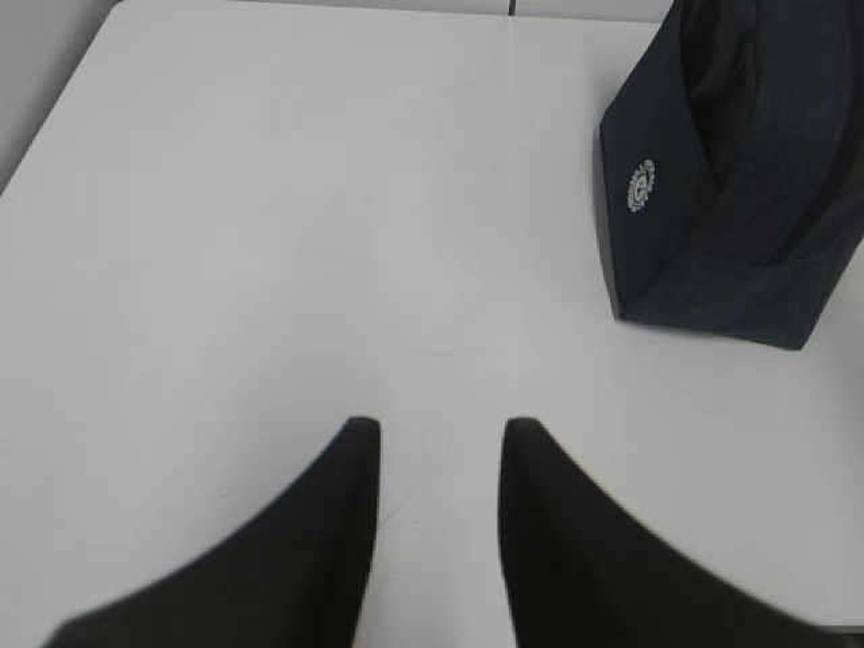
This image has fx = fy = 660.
How far left or right of the fingertips is the round white logo at (640, 188)?
Answer:
Right 13.7 centimeters
Would a 20 centimeters advance of the TCP along its approach vector fall short of the round white logo at (640, 188)? Yes or no?
Answer:
Yes
